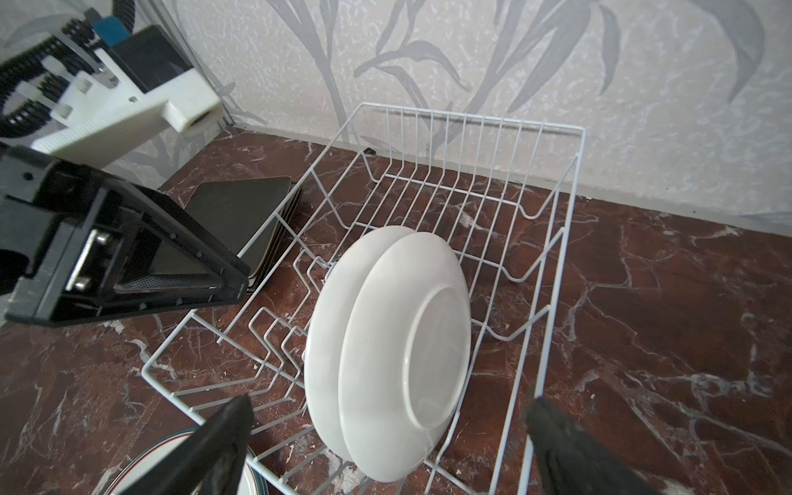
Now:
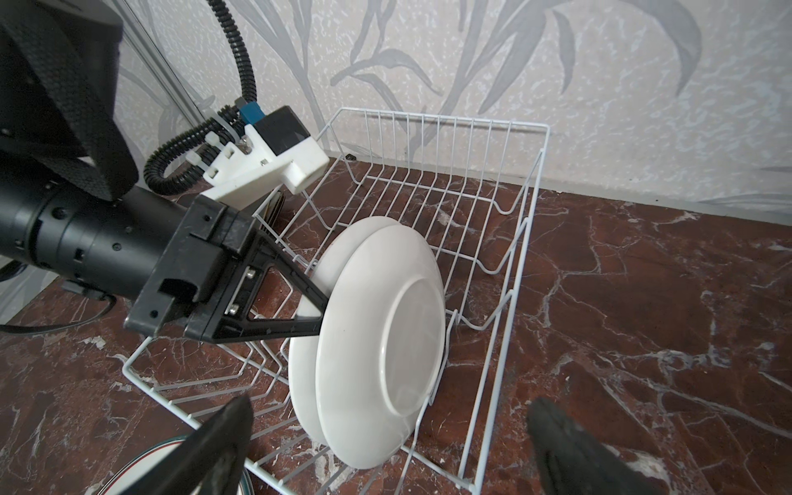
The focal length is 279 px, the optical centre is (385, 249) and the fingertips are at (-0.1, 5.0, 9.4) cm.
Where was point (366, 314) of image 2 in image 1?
[390, 324]
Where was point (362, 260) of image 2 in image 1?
[387, 268]
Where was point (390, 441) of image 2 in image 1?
[412, 455]
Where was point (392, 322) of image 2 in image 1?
[416, 332]
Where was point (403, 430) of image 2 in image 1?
[426, 444]
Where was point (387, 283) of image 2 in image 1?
[412, 293]
